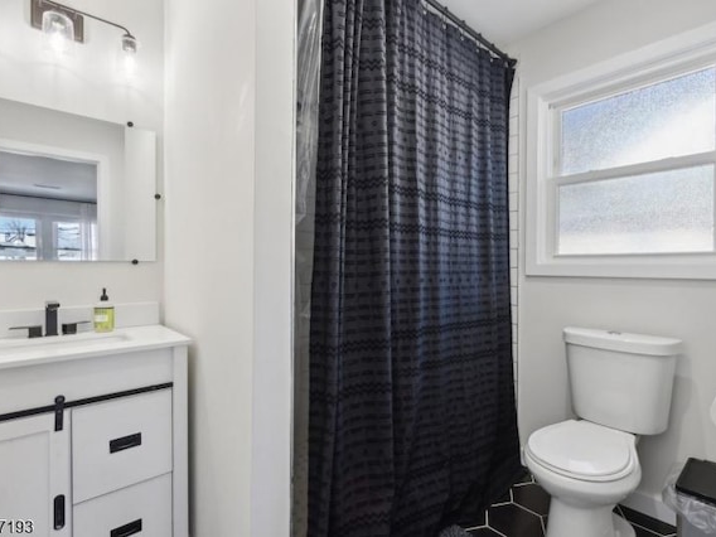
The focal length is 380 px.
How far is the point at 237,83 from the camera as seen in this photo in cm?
112

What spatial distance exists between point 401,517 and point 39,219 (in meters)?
1.83

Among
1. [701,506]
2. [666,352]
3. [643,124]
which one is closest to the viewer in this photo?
[701,506]

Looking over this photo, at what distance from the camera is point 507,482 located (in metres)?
1.95

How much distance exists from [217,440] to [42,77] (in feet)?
4.95

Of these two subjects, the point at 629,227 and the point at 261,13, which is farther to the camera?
the point at 629,227

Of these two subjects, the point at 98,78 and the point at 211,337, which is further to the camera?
the point at 98,78

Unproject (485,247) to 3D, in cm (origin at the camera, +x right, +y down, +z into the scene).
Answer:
(68, -11, 199)

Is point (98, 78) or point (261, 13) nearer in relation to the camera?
point (261, 13)

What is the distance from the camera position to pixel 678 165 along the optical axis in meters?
1.65

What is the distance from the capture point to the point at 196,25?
1429 mm

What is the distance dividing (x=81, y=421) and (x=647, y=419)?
6.81 feet

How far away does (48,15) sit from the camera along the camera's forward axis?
1.48 metres

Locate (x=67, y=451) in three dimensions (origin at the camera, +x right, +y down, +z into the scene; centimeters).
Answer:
(-86, 54, 115)

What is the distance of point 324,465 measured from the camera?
49.4 inches

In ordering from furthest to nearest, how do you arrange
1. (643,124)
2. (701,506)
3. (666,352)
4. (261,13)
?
(643,124) > (666,352) > (701,506) > (261,13)

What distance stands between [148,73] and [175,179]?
53cm

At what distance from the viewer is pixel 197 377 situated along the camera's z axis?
1.39 meters

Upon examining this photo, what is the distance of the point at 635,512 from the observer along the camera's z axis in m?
1.72

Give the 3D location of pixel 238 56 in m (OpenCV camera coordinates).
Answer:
(-0.34, -0.61, 1.11)

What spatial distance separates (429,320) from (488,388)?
23.5 inches

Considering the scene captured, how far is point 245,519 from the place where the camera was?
1.06m

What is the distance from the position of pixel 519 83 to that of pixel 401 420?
1929mm
